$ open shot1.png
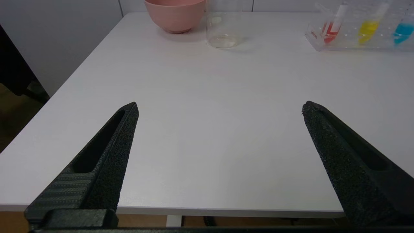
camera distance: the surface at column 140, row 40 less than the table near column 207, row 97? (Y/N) N
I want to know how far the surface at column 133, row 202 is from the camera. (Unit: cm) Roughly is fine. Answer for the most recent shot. 21
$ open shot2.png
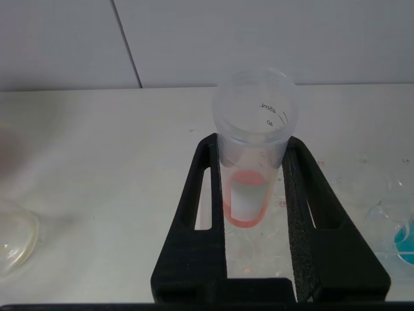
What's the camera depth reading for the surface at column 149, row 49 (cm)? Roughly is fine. 36
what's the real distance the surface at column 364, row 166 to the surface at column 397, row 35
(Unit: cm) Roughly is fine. 17
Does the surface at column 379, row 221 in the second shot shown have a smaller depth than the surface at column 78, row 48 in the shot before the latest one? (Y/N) Y
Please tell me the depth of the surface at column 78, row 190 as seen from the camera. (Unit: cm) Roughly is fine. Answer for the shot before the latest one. 7
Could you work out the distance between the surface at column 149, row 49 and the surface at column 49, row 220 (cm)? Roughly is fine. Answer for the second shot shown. 23
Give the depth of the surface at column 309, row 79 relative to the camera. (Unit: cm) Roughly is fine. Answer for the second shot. 39
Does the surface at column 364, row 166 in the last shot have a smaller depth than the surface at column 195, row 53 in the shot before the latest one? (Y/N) Y
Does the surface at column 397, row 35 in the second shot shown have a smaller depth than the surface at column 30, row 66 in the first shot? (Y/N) Y
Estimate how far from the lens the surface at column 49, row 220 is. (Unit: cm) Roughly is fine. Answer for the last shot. 30
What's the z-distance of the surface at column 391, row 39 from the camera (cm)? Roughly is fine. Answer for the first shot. 44
